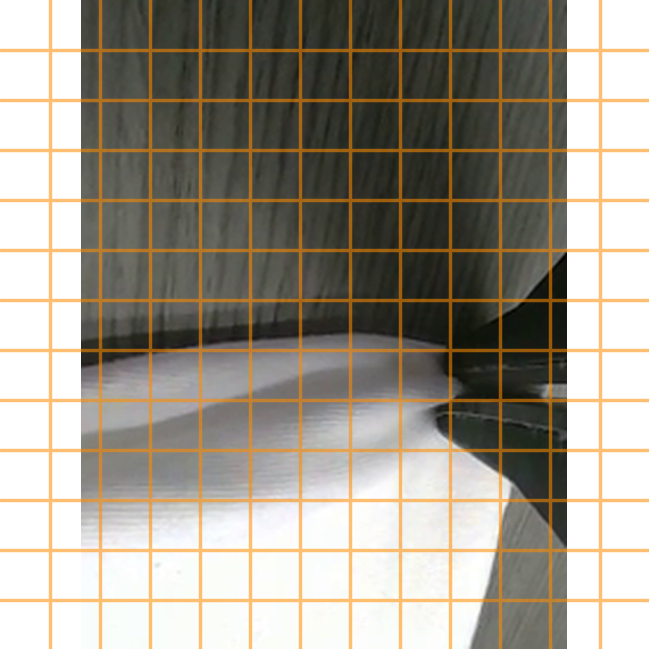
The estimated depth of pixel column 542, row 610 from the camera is 22 cm.
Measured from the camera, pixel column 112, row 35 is 10 cm away.
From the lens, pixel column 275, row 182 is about 12 cm away.
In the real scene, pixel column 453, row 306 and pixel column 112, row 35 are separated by 7 cm, point to point.
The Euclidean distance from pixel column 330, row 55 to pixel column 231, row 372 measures 4 cm.
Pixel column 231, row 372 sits 12 cm from the camera.
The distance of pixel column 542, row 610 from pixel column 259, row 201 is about 15 cm.
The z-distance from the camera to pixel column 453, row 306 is 15 cm.
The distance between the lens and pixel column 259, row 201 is 12 cm.
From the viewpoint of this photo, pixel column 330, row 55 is 11 cm away.
